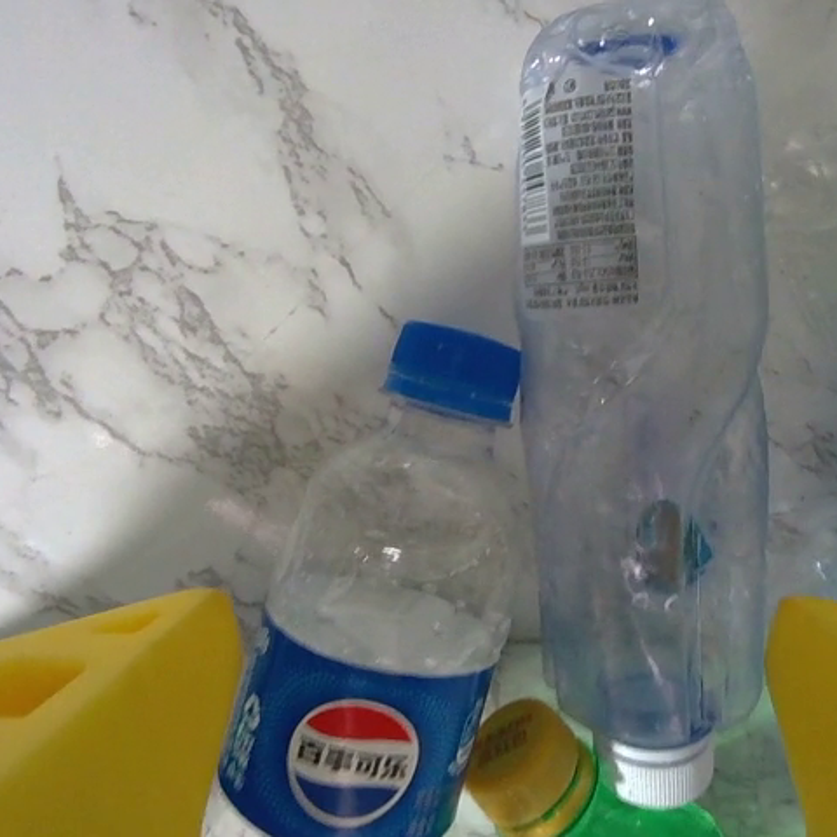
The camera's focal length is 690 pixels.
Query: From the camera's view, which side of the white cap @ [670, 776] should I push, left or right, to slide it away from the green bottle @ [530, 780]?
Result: left
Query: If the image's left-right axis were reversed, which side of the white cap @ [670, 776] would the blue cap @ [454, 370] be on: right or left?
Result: right
